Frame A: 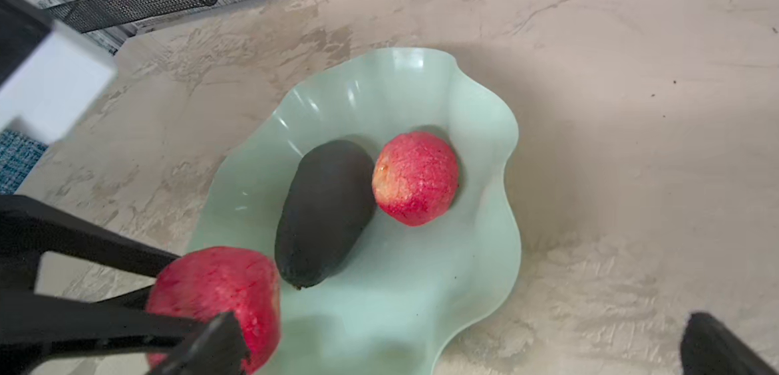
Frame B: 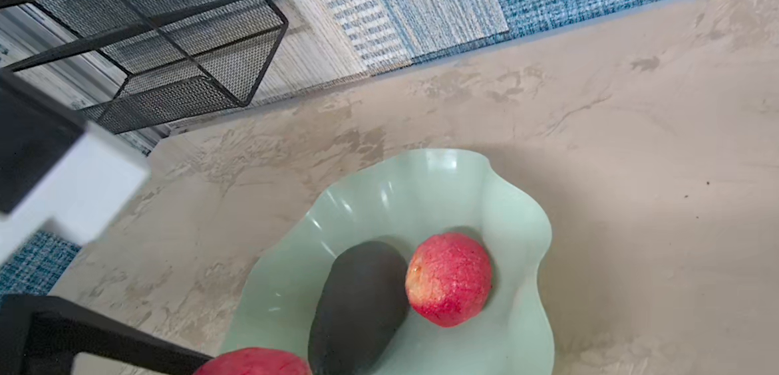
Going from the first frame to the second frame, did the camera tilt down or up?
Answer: up
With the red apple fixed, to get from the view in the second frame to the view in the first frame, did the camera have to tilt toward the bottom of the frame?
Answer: yes
